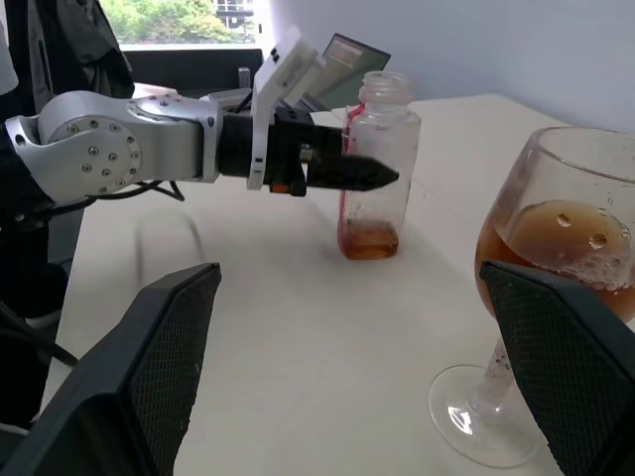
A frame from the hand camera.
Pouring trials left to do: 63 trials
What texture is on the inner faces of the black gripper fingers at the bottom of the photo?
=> A fine grid-like texture
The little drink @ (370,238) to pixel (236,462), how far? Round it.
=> 21 cm.
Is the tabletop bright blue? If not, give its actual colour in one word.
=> White
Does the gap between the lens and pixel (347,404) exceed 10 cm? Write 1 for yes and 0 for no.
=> 1
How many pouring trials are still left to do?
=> There are 63 trials left to do.
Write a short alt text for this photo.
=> A robot arm reaches over a table holding a clear bottle and a stemmed glass of brownish drink.
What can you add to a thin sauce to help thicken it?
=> A cornstarch slurry
